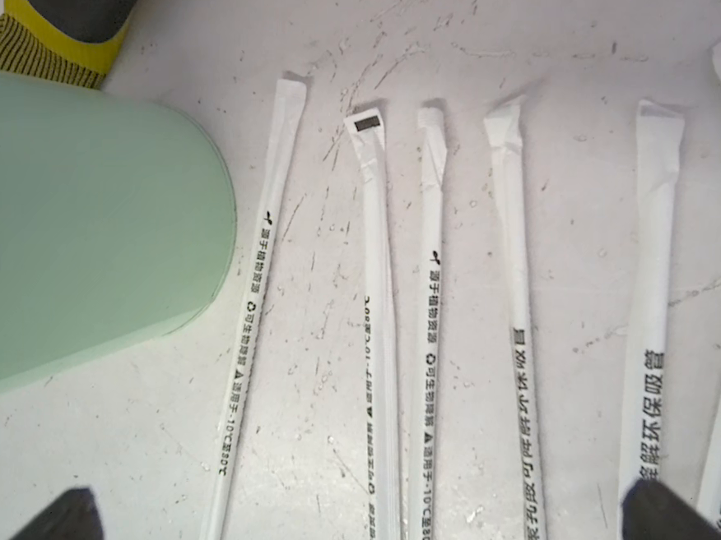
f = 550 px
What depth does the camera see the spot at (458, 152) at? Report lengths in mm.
Somewhere near 213mm.
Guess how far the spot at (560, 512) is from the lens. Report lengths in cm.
It's 21.7cm away.
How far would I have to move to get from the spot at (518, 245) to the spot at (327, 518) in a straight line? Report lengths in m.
Straight line: 0.136m.
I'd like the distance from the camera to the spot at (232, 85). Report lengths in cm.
24.0cm or so.
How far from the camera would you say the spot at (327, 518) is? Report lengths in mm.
248mm.
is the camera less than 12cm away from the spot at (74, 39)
Nope.
